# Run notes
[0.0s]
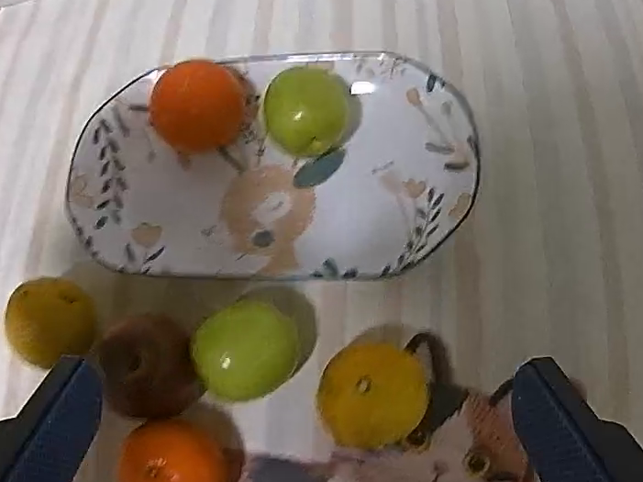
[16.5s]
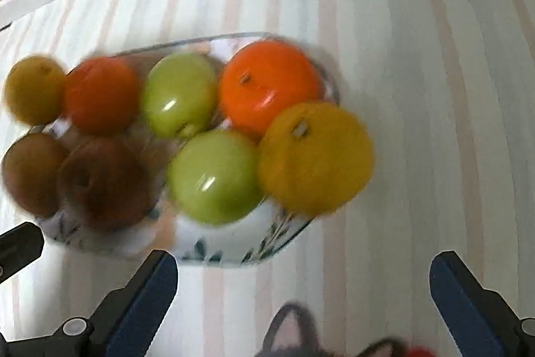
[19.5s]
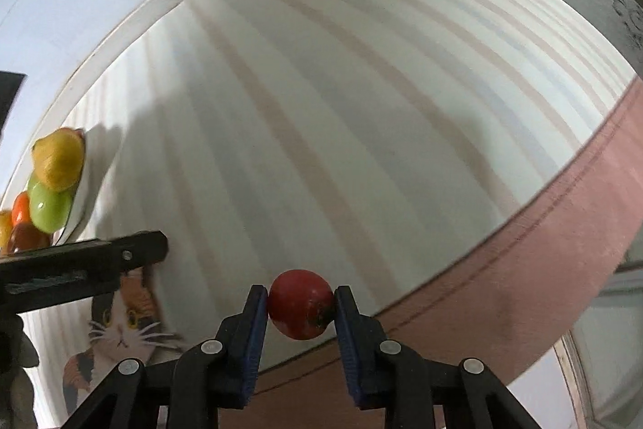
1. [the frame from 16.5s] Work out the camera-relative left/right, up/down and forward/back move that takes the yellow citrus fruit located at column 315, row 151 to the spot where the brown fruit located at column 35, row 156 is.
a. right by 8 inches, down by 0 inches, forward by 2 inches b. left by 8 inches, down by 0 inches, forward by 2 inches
b
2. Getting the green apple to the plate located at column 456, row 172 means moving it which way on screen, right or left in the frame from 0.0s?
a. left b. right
b
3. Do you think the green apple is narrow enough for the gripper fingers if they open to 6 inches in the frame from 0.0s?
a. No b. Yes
b
